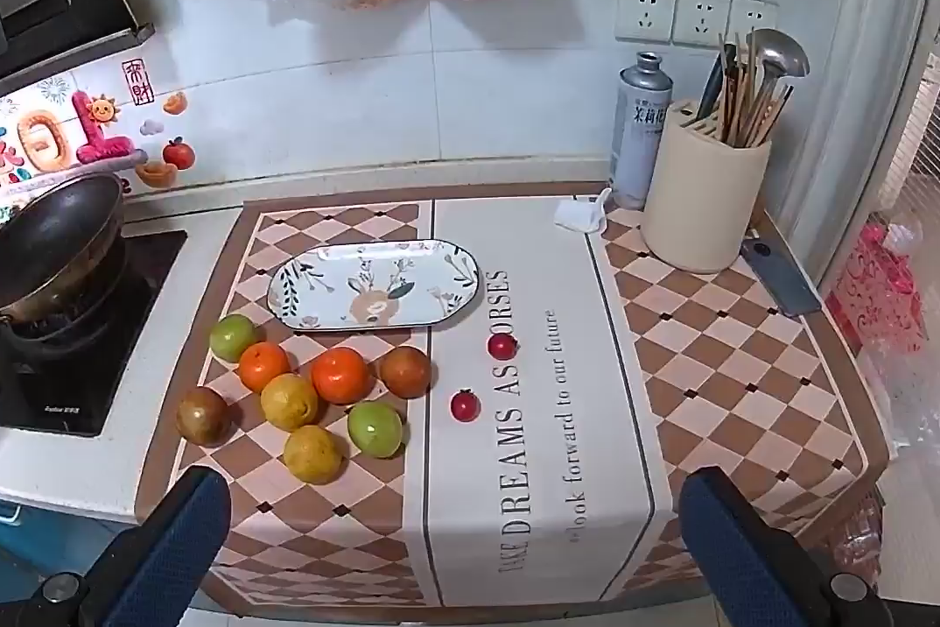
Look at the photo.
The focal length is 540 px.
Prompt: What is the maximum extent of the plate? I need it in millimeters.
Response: about 283 mm

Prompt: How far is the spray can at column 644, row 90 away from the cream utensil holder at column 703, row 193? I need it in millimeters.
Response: about 172 mm

